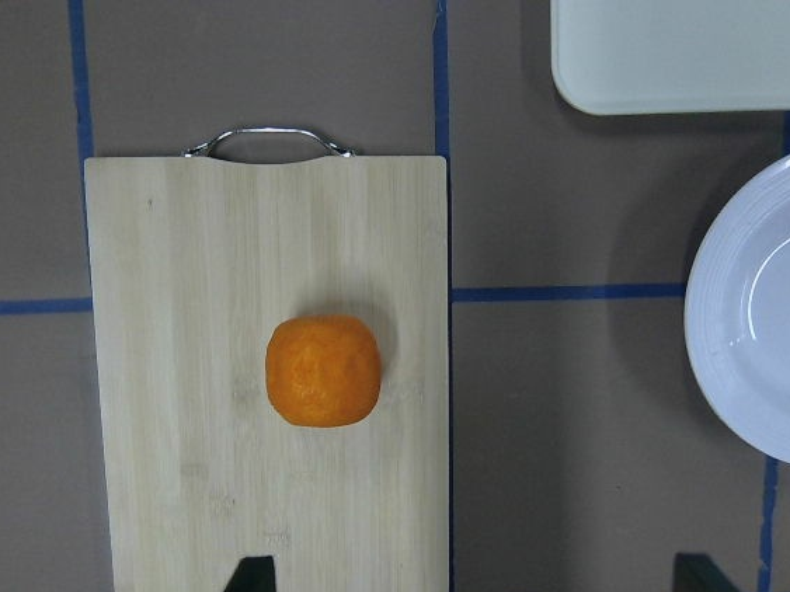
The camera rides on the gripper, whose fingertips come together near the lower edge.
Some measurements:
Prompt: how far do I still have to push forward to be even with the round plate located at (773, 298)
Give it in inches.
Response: ~9.9 inches

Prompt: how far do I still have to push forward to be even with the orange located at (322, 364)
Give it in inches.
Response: ~7.8 inches

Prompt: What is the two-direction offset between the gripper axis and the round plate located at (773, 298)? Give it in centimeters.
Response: 21.0 centimeters right, then 5.7 centimeters up

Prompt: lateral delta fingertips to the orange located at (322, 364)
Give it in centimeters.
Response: 6.5 centimeters left

